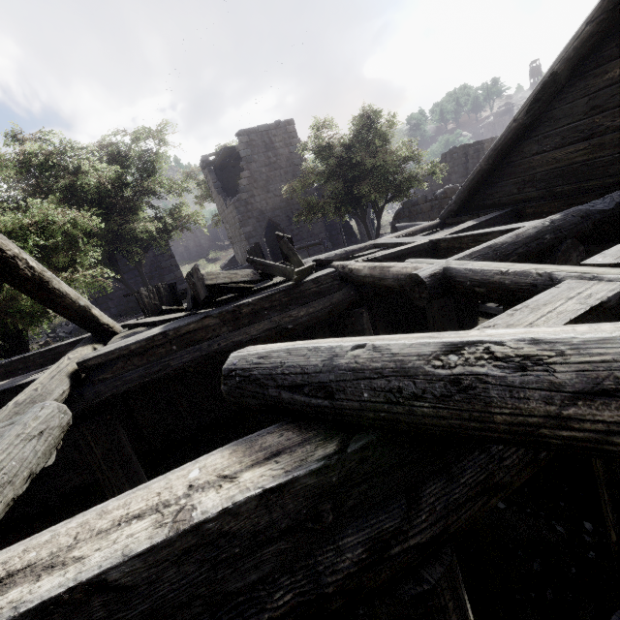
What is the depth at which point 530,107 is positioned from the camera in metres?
6.04

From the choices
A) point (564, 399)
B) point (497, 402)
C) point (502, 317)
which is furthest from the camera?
point (502, 317)

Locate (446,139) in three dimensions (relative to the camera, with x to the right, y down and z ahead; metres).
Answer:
(34.52, -43.37, 78.62)

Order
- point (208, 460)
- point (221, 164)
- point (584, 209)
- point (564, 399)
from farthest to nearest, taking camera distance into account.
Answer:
point (221, 164) → point (584, 209) → point (208, 460) → point (564, 399)

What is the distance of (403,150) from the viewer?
1440 cm

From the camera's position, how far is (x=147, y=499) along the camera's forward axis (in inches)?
54.7

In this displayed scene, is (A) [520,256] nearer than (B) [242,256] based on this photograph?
Yes

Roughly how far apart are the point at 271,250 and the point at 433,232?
2071 cm

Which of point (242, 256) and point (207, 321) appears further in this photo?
point (242, 256)

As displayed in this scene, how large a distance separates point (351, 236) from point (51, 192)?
22.7m

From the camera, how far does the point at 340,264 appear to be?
600 centimetres

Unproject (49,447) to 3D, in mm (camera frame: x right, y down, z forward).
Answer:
(-2304, 1214, 2746)

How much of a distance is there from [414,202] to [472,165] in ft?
33.7

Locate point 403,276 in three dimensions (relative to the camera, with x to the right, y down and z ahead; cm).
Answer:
(126, -45, 418)

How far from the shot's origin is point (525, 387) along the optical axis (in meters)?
1.01

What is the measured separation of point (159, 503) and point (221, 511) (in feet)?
1.05

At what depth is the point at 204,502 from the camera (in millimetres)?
1301

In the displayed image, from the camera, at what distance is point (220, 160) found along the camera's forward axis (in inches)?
852

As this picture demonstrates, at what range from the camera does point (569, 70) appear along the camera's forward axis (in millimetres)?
5375

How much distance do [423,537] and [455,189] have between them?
554 inches

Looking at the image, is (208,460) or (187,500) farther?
(208,460)

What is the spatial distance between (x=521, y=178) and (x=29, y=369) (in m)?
11.2

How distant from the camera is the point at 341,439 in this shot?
1.46 m
